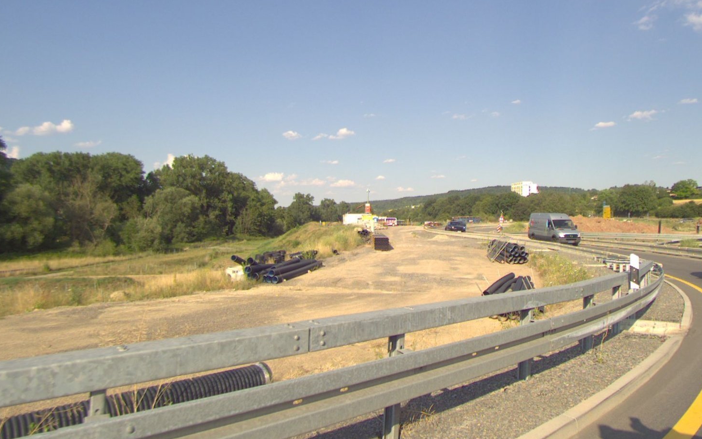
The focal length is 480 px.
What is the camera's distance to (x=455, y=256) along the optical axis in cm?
3166

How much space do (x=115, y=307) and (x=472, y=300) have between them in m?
11.4

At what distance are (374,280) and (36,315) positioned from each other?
13.4 meters

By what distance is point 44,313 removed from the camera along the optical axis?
13.8 m

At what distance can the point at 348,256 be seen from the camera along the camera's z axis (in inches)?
1266

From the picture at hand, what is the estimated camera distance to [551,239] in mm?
35065

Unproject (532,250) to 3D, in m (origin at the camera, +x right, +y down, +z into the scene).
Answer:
(12.12, 1.97, 31.34)

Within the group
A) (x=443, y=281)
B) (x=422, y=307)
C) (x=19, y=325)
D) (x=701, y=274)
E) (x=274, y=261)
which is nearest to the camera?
(x=19, y=325)

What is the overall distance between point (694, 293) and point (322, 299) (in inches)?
437

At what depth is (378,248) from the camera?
3802cm

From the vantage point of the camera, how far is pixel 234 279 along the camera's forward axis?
23.1m

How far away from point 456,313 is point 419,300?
2.97 meters

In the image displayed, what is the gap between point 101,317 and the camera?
517 inches

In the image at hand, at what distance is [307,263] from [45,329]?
1604cm

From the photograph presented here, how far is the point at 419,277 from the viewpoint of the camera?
2297 cm

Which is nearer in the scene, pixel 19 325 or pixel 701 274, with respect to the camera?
pixel 19 325

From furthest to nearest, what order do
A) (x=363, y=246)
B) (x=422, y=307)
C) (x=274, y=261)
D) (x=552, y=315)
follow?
(x=363, y=246) > (x=274, y=261) > (x=422, y=307) > (x=552, y=315)

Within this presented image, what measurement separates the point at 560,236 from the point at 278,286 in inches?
987

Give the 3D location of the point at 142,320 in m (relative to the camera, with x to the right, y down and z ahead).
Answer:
(-5.41, 2.53, 12.56)

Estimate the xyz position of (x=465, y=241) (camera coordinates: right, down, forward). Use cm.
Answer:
(1056, 199, 4371)

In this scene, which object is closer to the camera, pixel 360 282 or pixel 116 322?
pixel 116 322

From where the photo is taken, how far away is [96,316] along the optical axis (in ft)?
43.6

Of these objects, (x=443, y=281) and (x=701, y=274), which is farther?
(x=443, y=281)
